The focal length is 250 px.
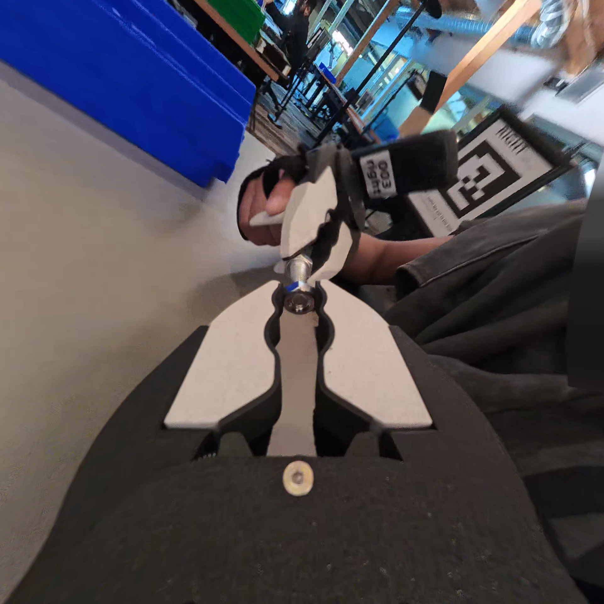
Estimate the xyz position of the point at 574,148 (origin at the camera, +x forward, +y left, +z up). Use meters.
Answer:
(3.205, -3.448, 1.940)

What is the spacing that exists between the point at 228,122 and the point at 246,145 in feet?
0.944

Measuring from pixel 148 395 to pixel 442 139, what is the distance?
0.783ft

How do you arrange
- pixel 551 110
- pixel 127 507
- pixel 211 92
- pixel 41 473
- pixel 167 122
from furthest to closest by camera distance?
pixel 551 110, pixel 211 92, pixel 167 122, pixel 41 473, pixel 127 507

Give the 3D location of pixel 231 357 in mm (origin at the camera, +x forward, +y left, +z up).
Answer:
(81, 22, -18)

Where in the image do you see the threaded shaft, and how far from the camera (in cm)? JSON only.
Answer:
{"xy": [296, 268], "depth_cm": 14.7}

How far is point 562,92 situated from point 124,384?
5504 mm

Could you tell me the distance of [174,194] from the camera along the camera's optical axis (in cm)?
30.1

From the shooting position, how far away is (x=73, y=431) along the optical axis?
0.459 feet

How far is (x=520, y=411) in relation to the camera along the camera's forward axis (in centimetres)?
24.5

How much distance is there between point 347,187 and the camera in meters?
0.217

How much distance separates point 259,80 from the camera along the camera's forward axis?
144.7cm

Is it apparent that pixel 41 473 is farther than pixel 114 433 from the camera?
Yes

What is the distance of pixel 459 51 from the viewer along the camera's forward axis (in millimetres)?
4234

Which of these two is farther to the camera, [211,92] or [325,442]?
[211,92]

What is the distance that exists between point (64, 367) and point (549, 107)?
213.99 inches

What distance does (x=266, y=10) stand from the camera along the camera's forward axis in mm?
2408

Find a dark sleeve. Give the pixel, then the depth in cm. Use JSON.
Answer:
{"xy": [490, 277], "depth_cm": 34.1}

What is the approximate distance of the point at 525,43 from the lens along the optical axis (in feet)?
10.439
